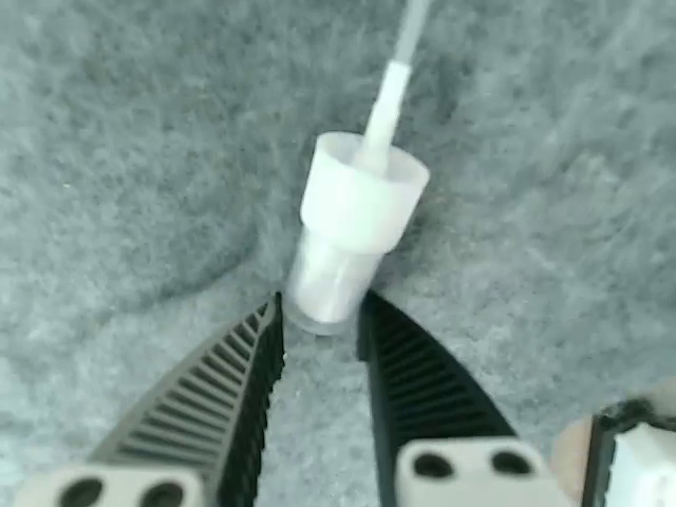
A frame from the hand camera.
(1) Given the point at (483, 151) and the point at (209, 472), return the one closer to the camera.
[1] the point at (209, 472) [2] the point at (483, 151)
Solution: 1
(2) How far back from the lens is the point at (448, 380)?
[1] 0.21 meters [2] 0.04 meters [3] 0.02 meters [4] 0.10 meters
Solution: 4
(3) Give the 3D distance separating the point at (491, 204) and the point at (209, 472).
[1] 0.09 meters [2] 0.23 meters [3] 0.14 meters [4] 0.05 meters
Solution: 1
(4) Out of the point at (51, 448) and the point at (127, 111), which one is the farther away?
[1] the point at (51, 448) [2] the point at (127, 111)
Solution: 1
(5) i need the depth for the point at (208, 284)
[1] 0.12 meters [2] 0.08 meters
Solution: 1
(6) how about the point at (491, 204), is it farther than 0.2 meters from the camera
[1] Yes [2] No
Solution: 2
